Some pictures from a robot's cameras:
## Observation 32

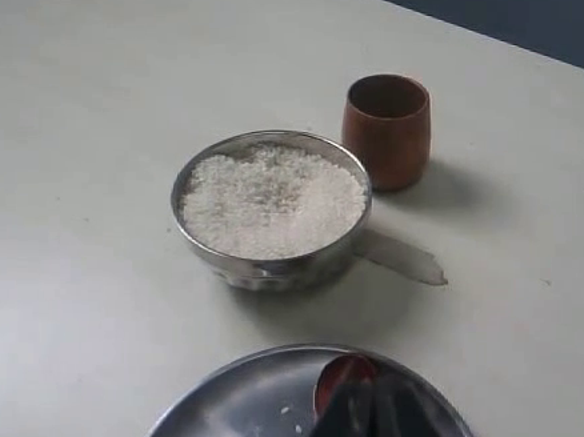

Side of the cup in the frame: right.
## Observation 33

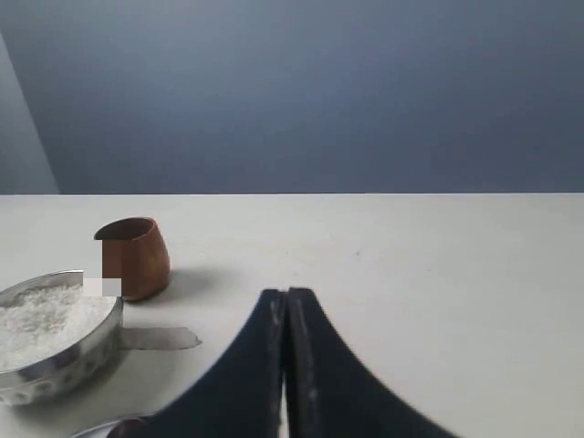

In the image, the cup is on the left.
